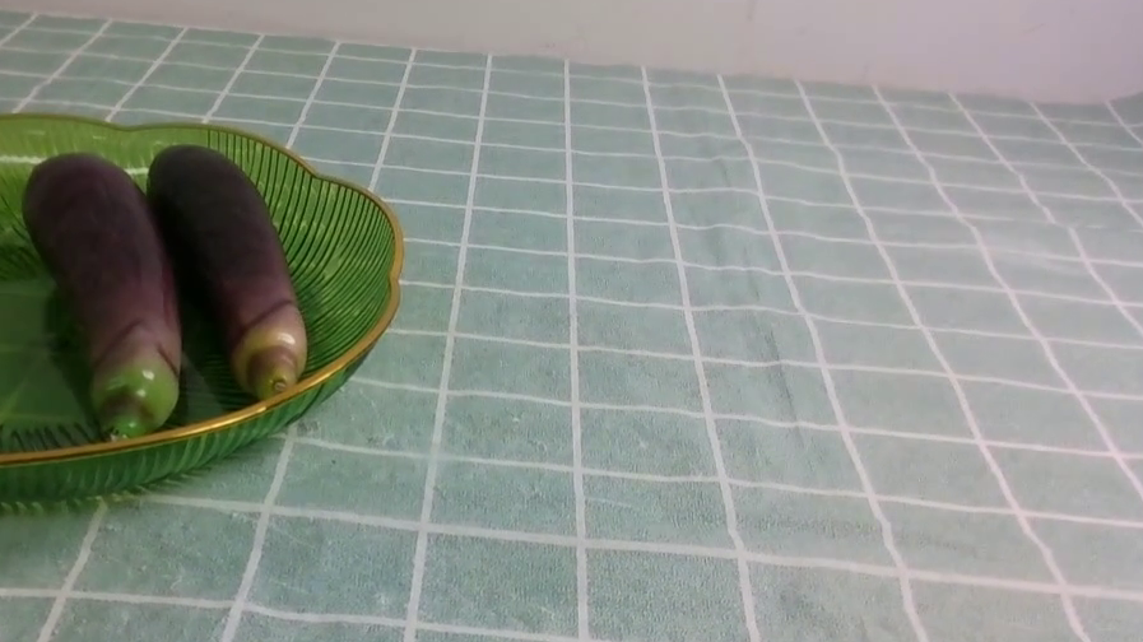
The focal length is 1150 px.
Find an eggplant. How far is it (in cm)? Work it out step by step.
Location: (91, 227)
Opposite edges: (69, 306), (170, 269)
Apparent span = √((170 − 69)² + (306 − 269)²) = 108 px
Actual span ≈ 3.7 cm
Depth = focal length × actual span / apparent span = 1150 × 3.7 / 108 = 39.4 cm
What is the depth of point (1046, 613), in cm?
34.4
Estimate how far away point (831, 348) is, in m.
0.46
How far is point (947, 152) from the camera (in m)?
0.66
